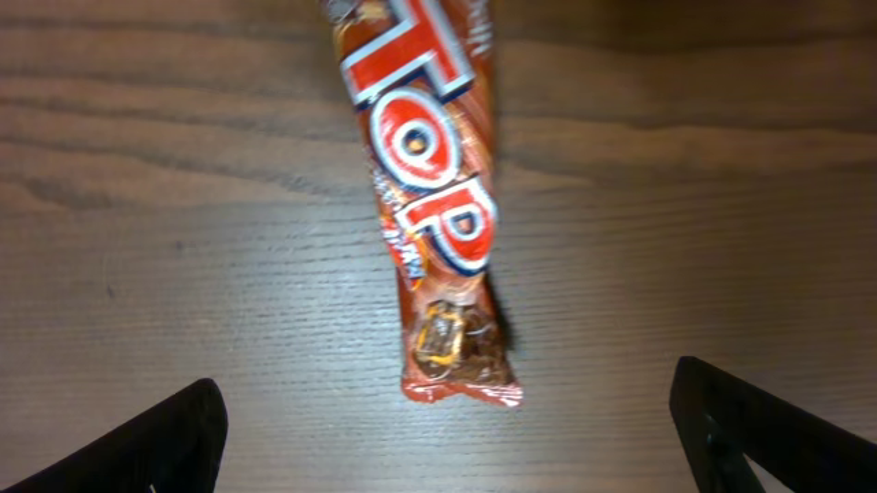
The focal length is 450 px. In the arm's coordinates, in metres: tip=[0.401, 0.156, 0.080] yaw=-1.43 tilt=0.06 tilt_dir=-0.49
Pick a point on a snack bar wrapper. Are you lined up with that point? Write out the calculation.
Snack bar wrapper: at (413, 43)
Where the gripper would land: (428, 275)
Offset right in the picture ≈ -0.004 m
Offset up in the picture ≈ 0.073 m
Picture right, in the arm's axes = (cos(yaw), sin(yaw)) = (cos(-1.43), sin(-1.43)) = (0.140, -0.990)
Picture up, in the arm's axes = (-sin(yaw), cos(yaw)) = (0.990, 0.140)
Move = offset right · picture right + offset up · picture up = -0.004 · (0.140, -0.990) + 0.073 · (0.990, 0.140) = (0.072, 0.014) m
New position = tip + move = (0.401, 0.156) + (0.072, 0.014) = (0.473, 0.170) m
Distance to move = √(0.072² + 0.014²) = 0.073 m
Lined up (within 0.02 m)? 0.073 ≥ 0.02, so no
